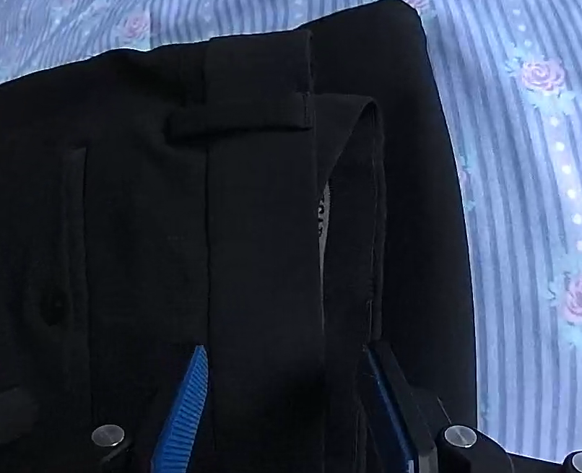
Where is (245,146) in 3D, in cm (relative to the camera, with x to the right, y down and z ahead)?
(-1.5, -3.1, 14.8)

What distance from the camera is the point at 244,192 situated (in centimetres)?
14.6

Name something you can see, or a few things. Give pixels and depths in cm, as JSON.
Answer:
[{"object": "waistband", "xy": [261, 276], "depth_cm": 13.9}, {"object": "pants", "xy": [203, 240], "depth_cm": 14.6}]

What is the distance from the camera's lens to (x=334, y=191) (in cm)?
14.5

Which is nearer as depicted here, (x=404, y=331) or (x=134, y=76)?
(x=404, y=331)

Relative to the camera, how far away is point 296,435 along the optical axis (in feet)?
0.420

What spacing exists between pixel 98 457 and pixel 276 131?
11.3 cm

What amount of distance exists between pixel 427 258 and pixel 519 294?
3.5 centimetres

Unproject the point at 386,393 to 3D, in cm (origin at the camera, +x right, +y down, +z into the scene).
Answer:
(2.1, 3.4, 9.0)

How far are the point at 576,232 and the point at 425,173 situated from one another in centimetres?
5.9

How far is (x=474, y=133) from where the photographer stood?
0.154 meters

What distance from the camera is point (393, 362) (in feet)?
0.333

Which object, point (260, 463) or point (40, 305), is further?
point (40, 305)

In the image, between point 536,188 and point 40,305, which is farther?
point 40,305

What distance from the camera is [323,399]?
0.425 feet

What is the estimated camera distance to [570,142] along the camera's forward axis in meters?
0.139

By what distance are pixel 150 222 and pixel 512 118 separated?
0.140 meters

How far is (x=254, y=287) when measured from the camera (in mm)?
139
